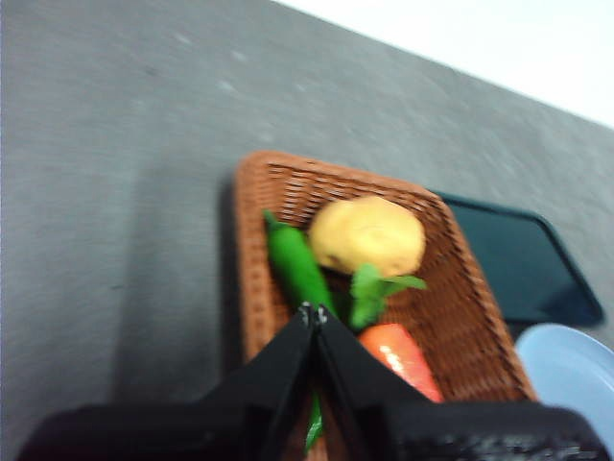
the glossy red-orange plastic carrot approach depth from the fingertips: 12 centimeters
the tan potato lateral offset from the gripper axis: 4 centimeters to the right
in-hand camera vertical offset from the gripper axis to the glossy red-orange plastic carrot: 10 centimeters down
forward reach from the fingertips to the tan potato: 17 centimeters
